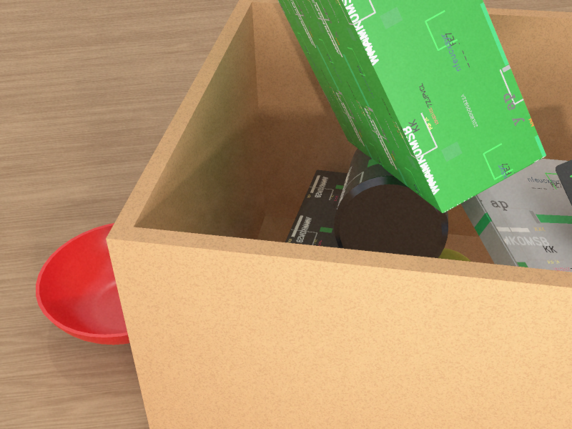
> Could you work out the distance between pixel [67, 250] and pixel [191, 373]? (Unit: mm)
262
> Could you work out the distance between pixel [435, 290] and pixel [367, 409]? (Unit: mm)
103
> Could you work out the distance between pixel [270, 348] and pixel [527, 175]? (Unit: mm)
244
